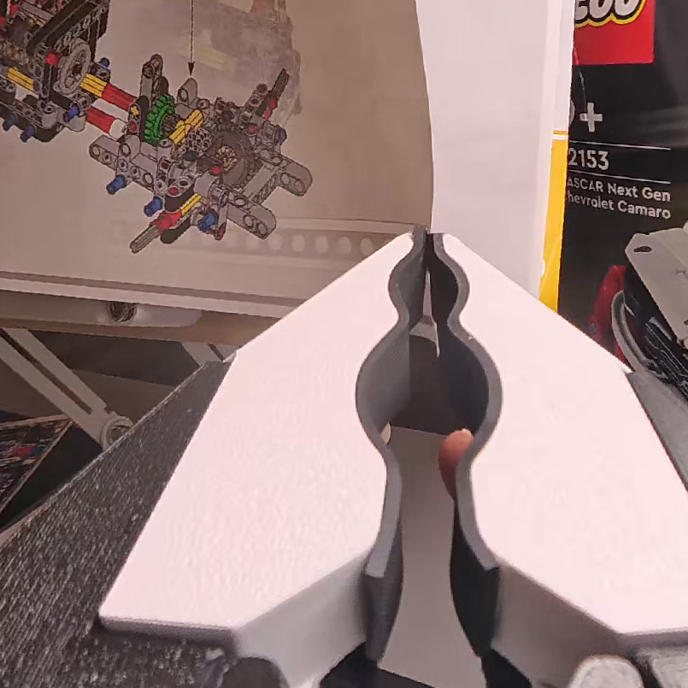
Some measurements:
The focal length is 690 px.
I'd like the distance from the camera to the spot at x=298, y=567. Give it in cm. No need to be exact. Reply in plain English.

The spot at x=298, y=567 has a depth from the camera of 7 cm.

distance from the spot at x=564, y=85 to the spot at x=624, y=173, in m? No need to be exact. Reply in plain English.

In the real scene, the spot at x=564, y=85 and the spot at x=624, y=173 are separated by 0.04 m, point to point.

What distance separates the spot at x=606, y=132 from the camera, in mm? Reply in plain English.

The distance from the camera to the spot at x=606, y=132 is 204 mm.

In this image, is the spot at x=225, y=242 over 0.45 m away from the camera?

No.

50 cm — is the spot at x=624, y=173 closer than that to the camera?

Yes.

